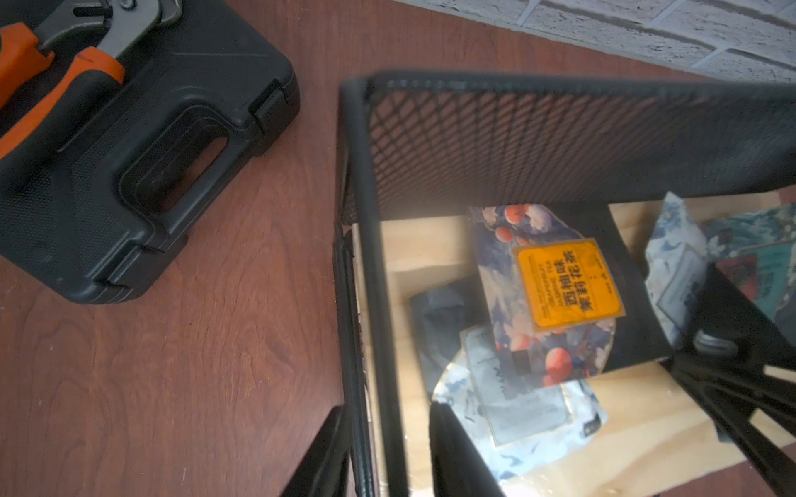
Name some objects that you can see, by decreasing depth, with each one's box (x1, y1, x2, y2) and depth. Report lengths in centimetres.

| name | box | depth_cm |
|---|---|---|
| black plastic tool case | [0, 0, 299, 304] | 19.3 |
| floral tea packet | [470, 203, 672, 388] | 14.5 |

